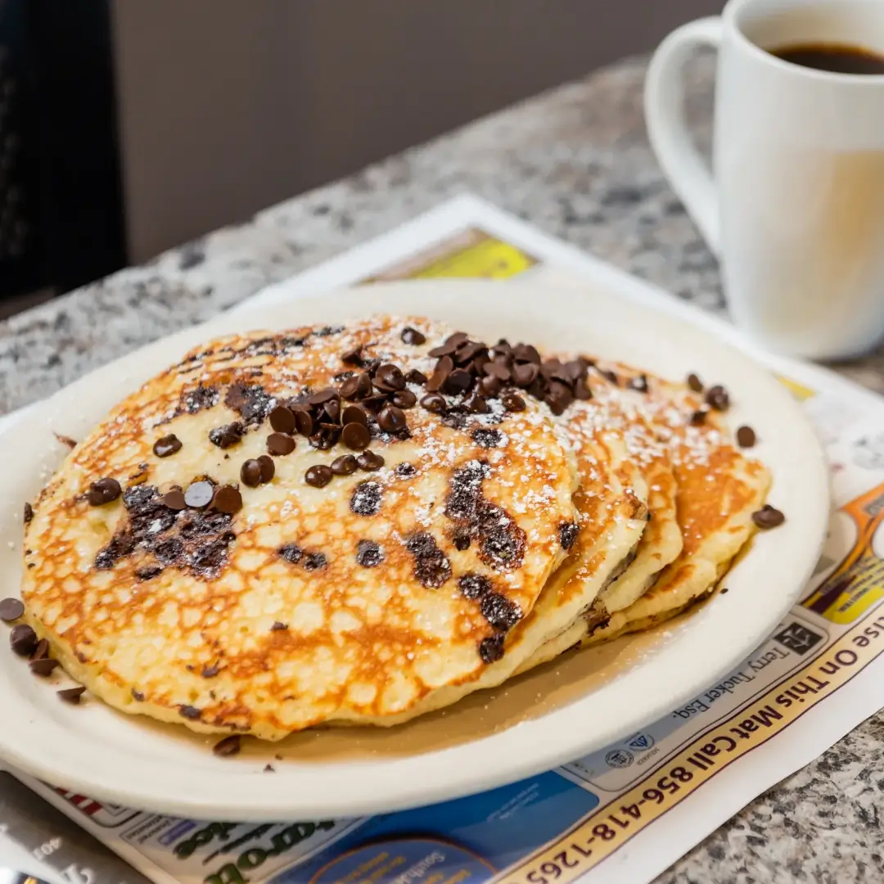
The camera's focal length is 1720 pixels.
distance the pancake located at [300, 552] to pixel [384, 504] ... 1.0 in
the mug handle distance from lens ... 25.6 in
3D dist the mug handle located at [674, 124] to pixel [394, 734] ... 12.0 in
